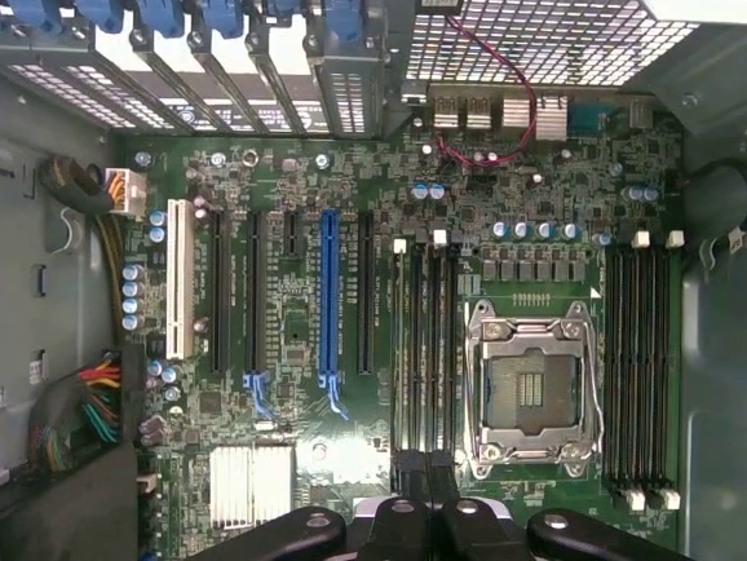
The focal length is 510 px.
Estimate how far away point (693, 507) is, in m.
0.29
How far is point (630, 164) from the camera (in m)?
0.30
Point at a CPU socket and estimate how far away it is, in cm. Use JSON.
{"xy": [531, 397], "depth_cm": 29.3}
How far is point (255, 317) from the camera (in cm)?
27.8
